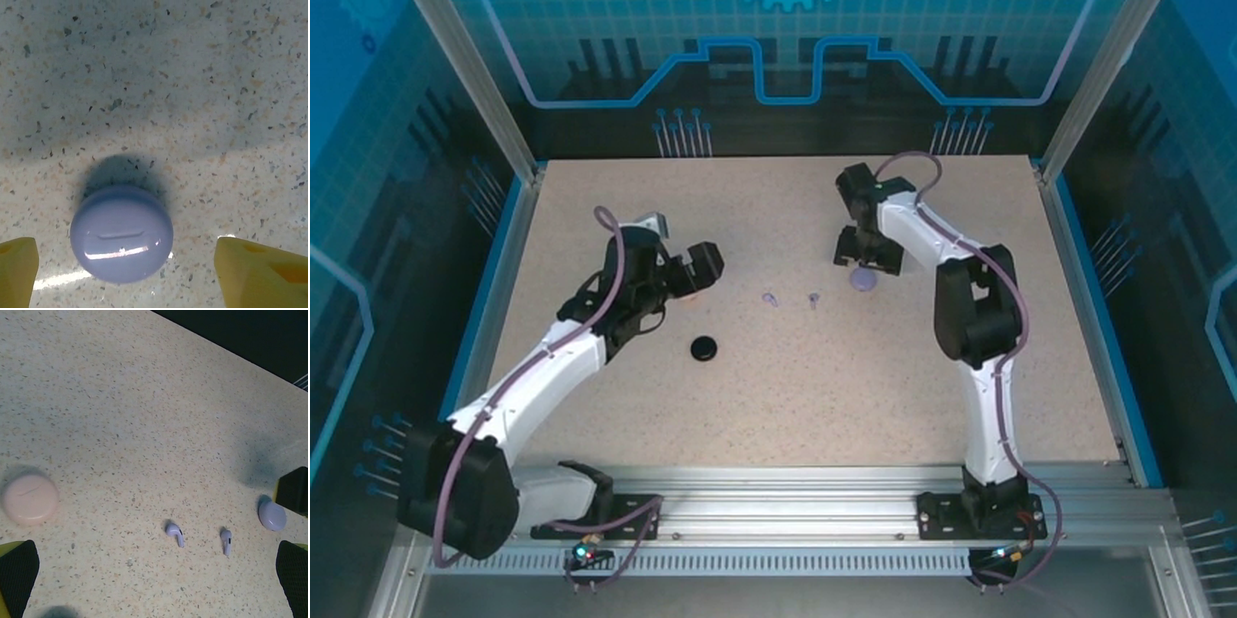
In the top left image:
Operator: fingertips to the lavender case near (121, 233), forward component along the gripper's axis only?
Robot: 17 mm
